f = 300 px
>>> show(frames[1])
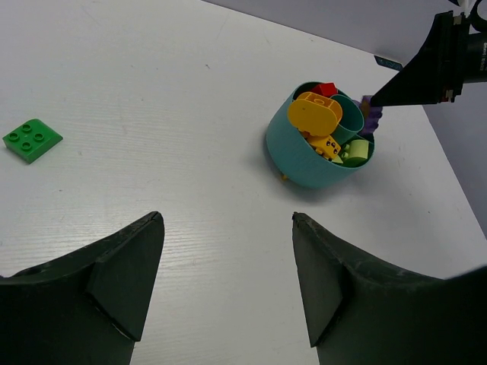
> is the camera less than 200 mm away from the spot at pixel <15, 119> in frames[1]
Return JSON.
{"answer": false}
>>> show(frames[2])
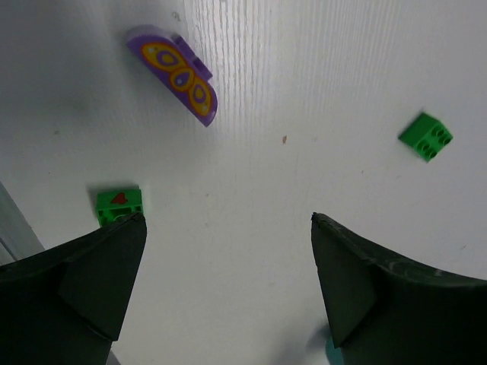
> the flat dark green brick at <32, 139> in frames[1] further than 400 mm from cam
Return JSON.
{"answer": false}
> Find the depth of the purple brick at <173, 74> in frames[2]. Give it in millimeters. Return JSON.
{"answer_mm": 161}
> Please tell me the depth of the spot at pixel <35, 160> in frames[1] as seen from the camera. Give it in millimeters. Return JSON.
{"answer_mm": 335}
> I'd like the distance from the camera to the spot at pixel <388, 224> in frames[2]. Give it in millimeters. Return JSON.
{"answer_mm": 364}
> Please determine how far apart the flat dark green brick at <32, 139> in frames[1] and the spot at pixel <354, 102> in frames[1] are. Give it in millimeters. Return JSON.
{"answer_mm": 413}
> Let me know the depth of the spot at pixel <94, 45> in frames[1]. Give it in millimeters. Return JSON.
{"answer_mm": 431}
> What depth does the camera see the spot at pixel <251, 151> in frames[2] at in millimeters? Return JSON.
{"answer_mm": 243}
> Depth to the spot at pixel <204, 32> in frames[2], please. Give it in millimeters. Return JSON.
{"answer_mm": 183}
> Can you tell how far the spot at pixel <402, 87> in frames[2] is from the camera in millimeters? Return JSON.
{"answer_mm": 250}
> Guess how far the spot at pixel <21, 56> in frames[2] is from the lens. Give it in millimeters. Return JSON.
{"answer_mm": 163}
